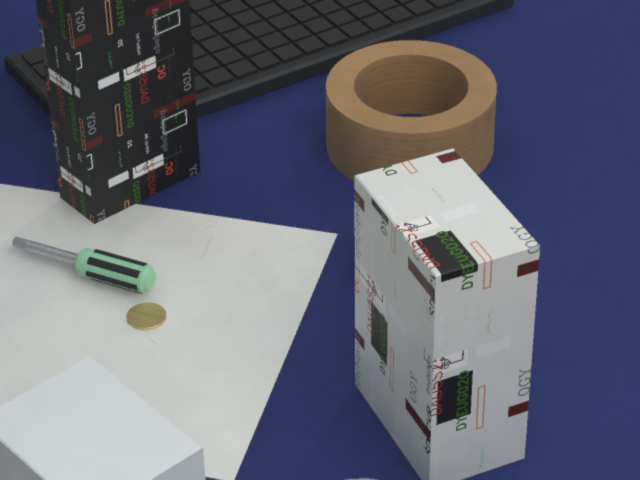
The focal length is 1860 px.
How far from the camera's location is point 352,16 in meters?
1.36

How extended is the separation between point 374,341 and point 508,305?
0.334ft

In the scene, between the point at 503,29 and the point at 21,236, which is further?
the point at 503,29

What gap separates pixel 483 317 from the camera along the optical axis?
3.088ft

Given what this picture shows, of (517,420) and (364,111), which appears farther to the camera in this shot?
(364,111)

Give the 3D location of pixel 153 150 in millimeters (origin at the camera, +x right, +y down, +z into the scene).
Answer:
(-107, -58, 1197)

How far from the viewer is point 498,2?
139.0 cm

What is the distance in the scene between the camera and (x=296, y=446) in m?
1.03

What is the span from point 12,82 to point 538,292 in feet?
1.41

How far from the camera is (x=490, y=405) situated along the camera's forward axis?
3.222 ft

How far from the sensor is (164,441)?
0.93m

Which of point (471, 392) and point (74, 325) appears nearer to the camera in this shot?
point (471, 392)

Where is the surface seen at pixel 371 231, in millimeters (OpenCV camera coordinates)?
(27, -4, 977)

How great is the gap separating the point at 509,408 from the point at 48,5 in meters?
0.37

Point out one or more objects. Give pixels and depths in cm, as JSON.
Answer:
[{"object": "box", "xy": [443, 315], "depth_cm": 92.8}]

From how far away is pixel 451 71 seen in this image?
1254 mm

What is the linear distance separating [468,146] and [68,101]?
0.852 feet

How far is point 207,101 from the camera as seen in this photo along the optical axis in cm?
128.4
